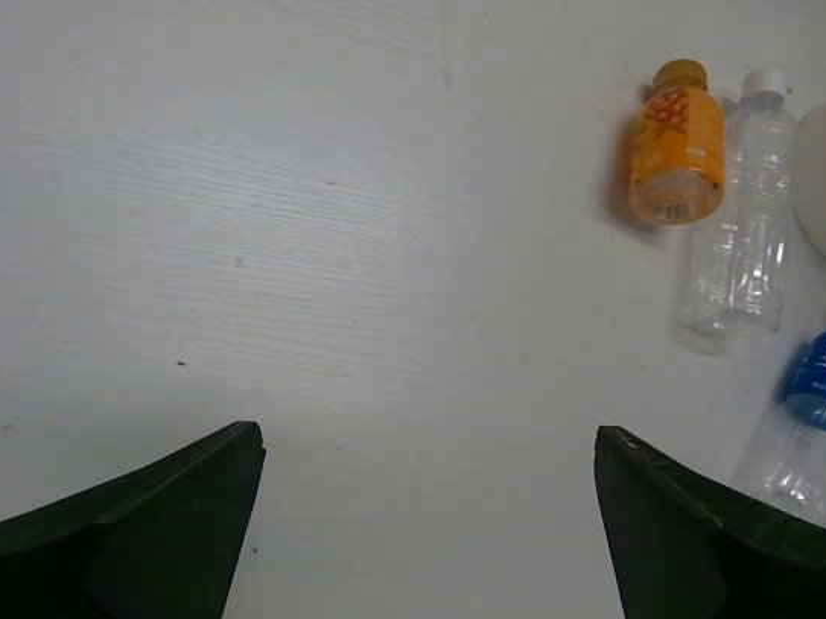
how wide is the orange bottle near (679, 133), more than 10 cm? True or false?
false
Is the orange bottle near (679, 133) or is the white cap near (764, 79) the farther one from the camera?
the white cap
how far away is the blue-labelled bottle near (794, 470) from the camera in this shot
roughly 51.1 cm
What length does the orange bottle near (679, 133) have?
roughly 12.3 cm
